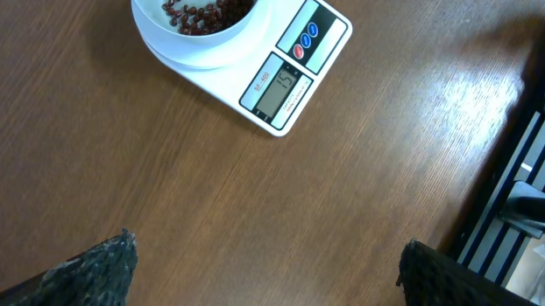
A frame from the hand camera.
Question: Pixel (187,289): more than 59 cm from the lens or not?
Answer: no

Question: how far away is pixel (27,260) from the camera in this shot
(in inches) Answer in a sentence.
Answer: Pixel (27,260) sits 12.3 in from the camera.

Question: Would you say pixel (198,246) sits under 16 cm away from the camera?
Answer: no

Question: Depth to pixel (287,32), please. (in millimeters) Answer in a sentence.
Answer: Along the camera's viewing axis, pixel (287,32) is 307 mm out.

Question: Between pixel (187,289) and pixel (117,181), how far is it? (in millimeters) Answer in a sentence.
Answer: distance from pixel (117,181) to pixel (187,289) is roughly 144 mm

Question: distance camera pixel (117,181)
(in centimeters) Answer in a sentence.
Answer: Looking through the camera, pixel (117,181) is about 31.8 cm away.

